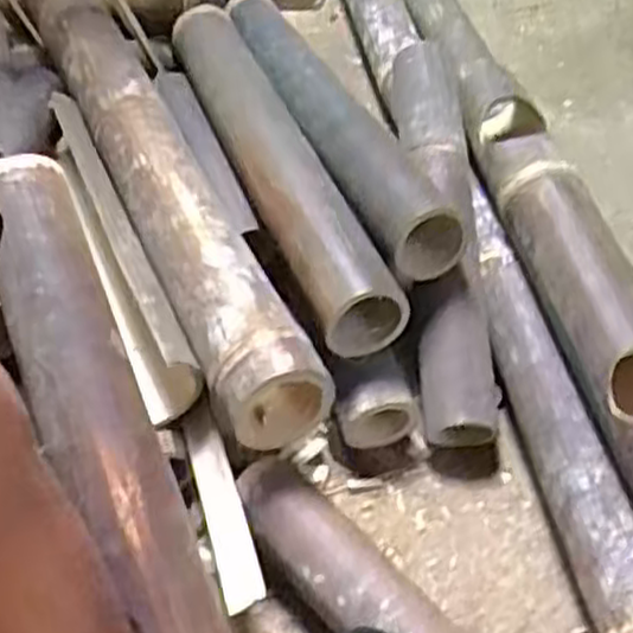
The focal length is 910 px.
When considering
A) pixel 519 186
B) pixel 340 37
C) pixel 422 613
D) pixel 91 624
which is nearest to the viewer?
pixel 91 624

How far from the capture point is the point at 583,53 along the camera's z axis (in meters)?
1.209

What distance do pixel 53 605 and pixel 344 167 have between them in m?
0.547

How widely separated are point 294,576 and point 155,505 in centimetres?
11.8

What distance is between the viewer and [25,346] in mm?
686

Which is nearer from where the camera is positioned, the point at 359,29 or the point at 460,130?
the point at 460,130

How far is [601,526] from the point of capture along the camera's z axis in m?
0.674

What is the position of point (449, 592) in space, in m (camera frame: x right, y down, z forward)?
(0.105, 0.217, 0.718)

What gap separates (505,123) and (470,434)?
1.215ft

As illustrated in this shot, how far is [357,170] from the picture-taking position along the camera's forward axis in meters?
0.837

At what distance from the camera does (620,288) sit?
0.734 meters

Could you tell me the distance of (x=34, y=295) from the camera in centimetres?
70.0

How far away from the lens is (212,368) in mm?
685

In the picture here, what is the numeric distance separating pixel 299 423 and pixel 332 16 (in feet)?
2.458

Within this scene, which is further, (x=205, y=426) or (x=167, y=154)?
(x=167, y=154)

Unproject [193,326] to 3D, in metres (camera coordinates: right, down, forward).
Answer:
(-0.099, 0.008, 0.722)

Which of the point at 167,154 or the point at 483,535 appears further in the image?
the point at 167,154

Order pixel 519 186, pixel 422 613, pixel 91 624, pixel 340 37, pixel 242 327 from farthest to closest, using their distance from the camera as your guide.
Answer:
pixel 340 37, pixel 519 186, pixel 242 327, pixel 422 613, pixel 91 624

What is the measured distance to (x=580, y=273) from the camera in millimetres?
757

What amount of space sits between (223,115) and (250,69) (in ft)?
0.280

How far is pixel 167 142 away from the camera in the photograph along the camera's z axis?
86.4cm

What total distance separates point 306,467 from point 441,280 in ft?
0.677

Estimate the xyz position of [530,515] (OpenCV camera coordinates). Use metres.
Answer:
(0.177, 0.165, 0.760)
